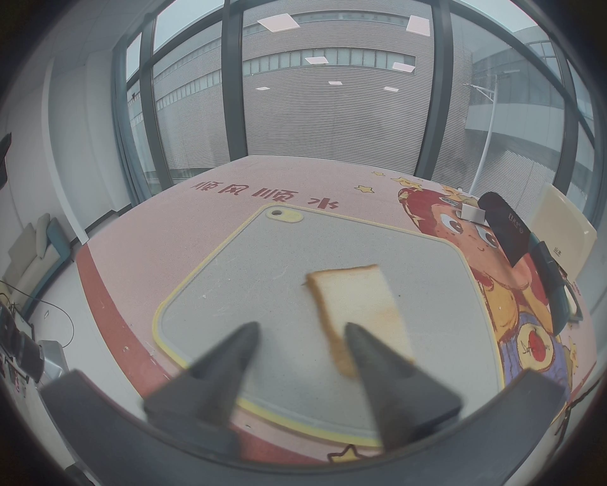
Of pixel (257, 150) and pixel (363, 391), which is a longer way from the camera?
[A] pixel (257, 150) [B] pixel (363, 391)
A
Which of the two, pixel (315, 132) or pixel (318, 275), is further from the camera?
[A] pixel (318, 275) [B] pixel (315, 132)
B
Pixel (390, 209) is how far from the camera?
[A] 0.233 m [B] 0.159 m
A
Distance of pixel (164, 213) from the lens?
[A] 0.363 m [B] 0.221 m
B
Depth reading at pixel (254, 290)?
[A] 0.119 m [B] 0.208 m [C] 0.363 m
A
